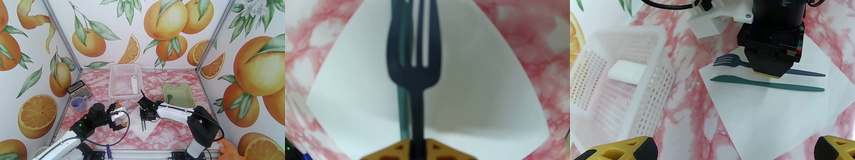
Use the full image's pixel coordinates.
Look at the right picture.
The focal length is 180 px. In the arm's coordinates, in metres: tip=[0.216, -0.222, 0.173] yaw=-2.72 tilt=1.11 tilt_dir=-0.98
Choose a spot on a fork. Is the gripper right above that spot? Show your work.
Fork: pixel (728, 60)
Going straight down, the gripper lands at: (766, 158)
Error right in the image: about -0.051 m
Error up in the image: about 0.173 m
Image right, in the arm's axes = (cos(yaw), sin(yaw)) = (cos(-2.72), sin(-2.72)) = (-0.912, -0.409)
Image up, in the arm's axes = (-sin(yaw), cos(yaw)) = (0.409, -0.912)
Move = error right * image right + error up * image up = -0.051 * (-0.912, -0.409) + 0.173 * (0.409, -0.912) = (0.117, -0.137) m
Target = tip + move = (0.216, -0.222) + (0.117, -0.137) = (0.333, -0.359) m
Distance to move = sqrt(0.117^2 + (-0.137)^2) = 0.180 m
Lined up (within 0.02 m)? 0.180 >= 0.02, so no
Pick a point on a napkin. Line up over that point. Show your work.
Napkin: pixel (777, 115)
Going straight down, the gripper lands at: (766, 158)
Error right in the image: about 0.022 m
Error up in the image: about 0.063 m
Image right, in the arm's axes = (cos(yaw), sin(yaw)) = (cos(-2.72), sin(-2.72)) = (-0.912, -0.409)
Image up, in the arm's axes = (-sin(yaw), cos(yaw)) = (0.409, -0.912)
Move = error right * image right + error up * image up = 0.022 * (-0.912, -0.409) + 0.063 * (0.409, -0.912) = (0.006, -0.066) m
Target = tip + move = (0.216, -0.222) + (0.006, -0.066) = (0.222, -0.288) m
Distance to move = sqrt(0.006^2 + (-0.066)^2) = 0.066 m
Lined up before moving (within 0.02 m)? 0.066 >= 0.02, so no
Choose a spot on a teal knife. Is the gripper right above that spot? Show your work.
Teal knife: pixel (766, 84)
Going straight down, the gripper lands at: (766, 158)
Error right in the image: about 0.011 m
Error up in the image: about 0.115 m
Image right, in the arm's axes = (cos(yaw), sin(yaw)) = (cos(-2.72), sin(-2.72)) = (-0.912, -0.409)
Image up, in the arm's axes = (-sin(yaw), cos(yaw)) = (0.409, -0.912)
Move = error right * image right + error up * image up = 0.011 * (-0.912, -0.409) + 0.115 * (0.409, -0.912) = (0.037, -0.109) m
Target = tip + move = (0.216, -0.222) + (0.037, -0.109) = (0.253, -0.331) m
Distance to move = sqrt(0.037^2 + (-0.109)^2) = 0.115 m
Lined up (within 0.02 m)? 0.115 >= 0.02, so no
